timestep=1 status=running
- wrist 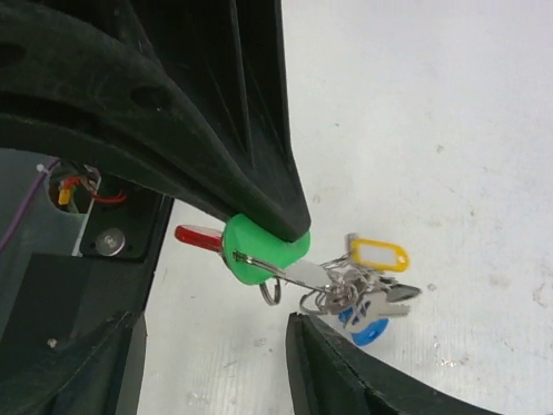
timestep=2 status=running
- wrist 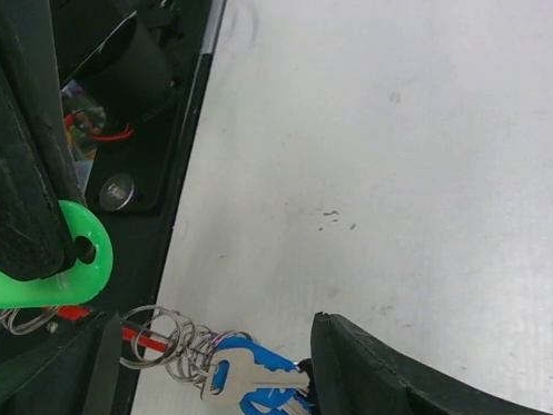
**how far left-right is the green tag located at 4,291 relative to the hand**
0.045m left.

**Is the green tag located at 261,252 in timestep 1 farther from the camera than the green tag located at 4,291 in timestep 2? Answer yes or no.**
Yes.

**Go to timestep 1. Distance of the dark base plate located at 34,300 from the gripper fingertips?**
0.362m.

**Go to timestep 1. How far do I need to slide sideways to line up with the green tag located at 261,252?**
0.015m right.

